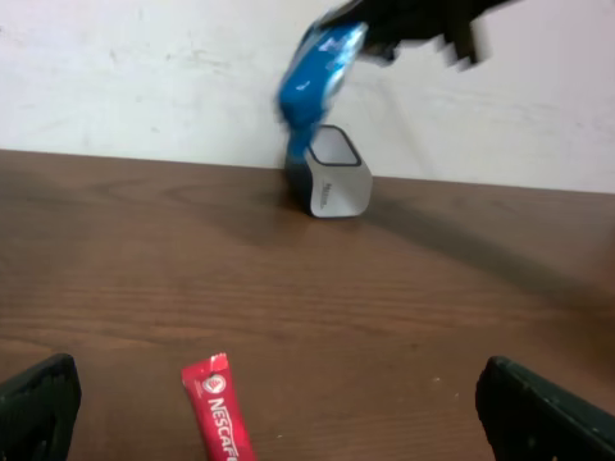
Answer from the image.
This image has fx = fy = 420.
Checking: how far is the spot at (352, 300) from my camera right now, in inches?
Answer:
16.1 inches
Estimate the extra distance from the camera to the spot at (341, 145) compared with the spot at (223, 261). (in inches)
Answer:
5.7 inches
Identify whichever of the spot at (117, 133) and the spot at (285, 347) lies farther from the camera.
Answer:
the spot at (117, 133)
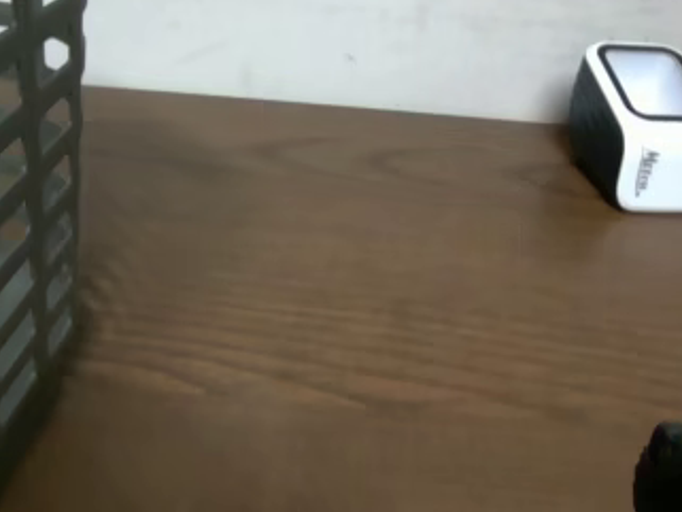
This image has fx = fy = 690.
Checking: how far is the spot at (521, 213) from my camera right now, in inches?
Answer:
19.4 inches
Identify whichever of the spot at (364, 81) and the spot at (62, 175) lies farther from the camera.
Answer:
the spot at (364, 81)
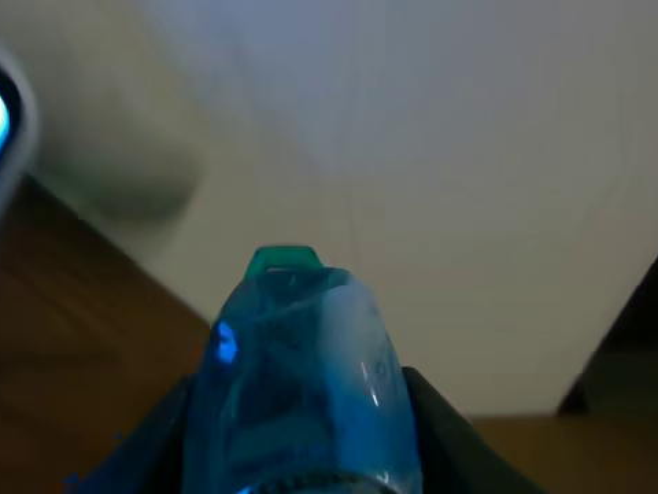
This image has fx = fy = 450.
Checking: how far is the spot at (532, 319) from my camera right now, in inches?
Answer:
14.6 inches
Identify whichever of the spot at (320, 331) and the spot at (11, 474) lies farther from the camera.
Answer:
the spot at (11, 474)
